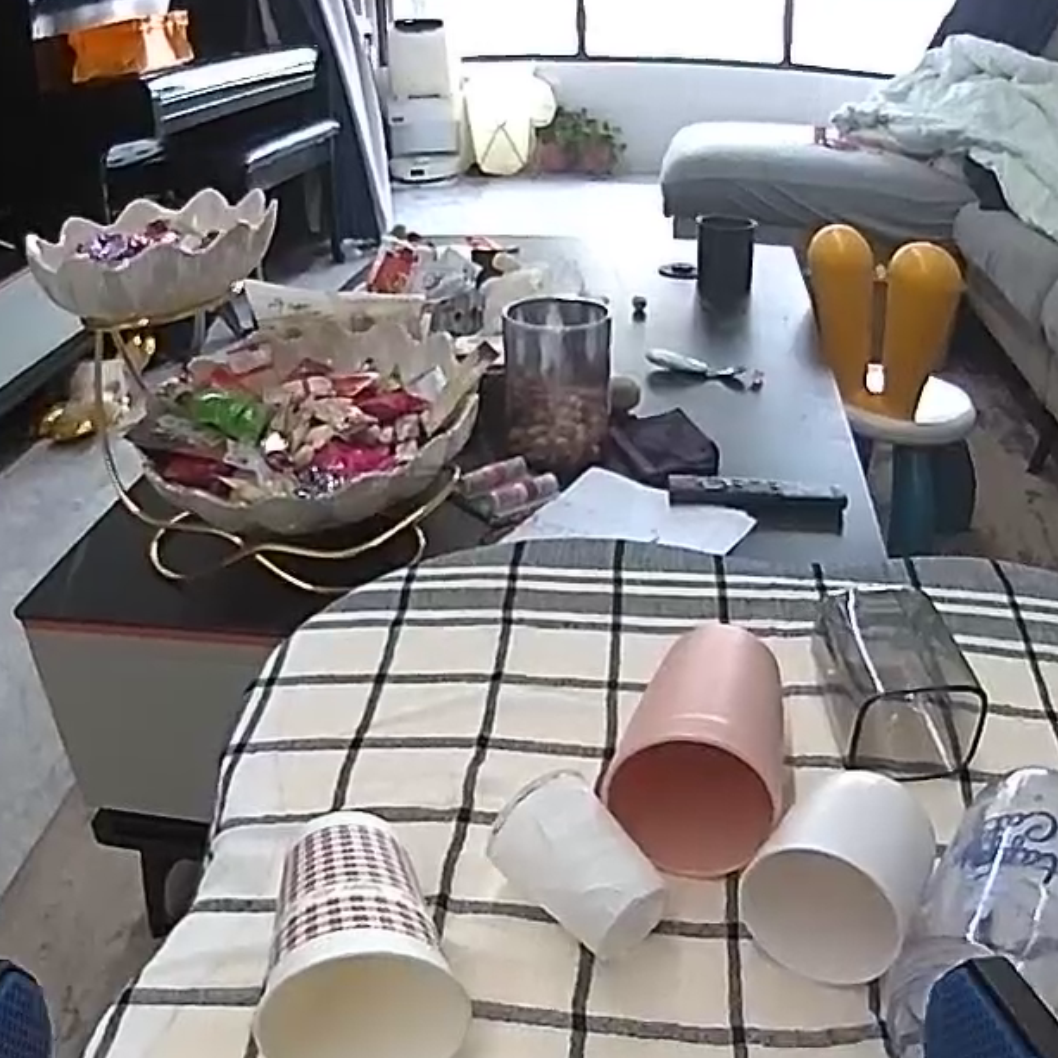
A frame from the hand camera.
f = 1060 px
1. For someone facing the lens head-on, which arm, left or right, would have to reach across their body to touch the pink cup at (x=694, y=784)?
right
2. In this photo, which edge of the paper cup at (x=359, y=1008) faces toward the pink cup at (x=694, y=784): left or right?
right
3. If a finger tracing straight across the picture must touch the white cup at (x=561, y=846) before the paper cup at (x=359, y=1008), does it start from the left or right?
right
